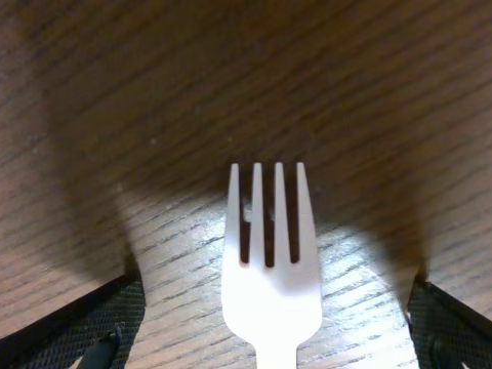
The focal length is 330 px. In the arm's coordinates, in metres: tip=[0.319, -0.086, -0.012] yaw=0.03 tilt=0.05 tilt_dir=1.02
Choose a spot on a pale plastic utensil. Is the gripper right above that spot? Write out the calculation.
Pale plastic utensil: at (271, 295)
Where the gripper would land: (272, 305)
Gap right in the picture ≈ -0.001 m
Gap up in the picture ≈ 0.008 m
Picture right, in the arm's axes = (cos(yaw), sin(yaw)) = (cos(0.03), sin(0.03)) = (1.000, 0.030)
Picture up, in the arm's axes = (-sin(yaw), cos(yaw)) = (-0.030, 1.000)
Move = gap right × picture right + gap up × picture up = -0.001 × (1.000, 0.030) + 0.008 × (-0.030, 1.000) = (-0.001, 0.008) m
Target = tip + move = (0.319, -0.086) + (-0.001, 0.008) = (0.318, -0.078) m
Distance to move = √((-0.001)² + 0.008²) = 0.008 m
Lined up (within 0.02 m)? 0.008 < 0.02, so yes
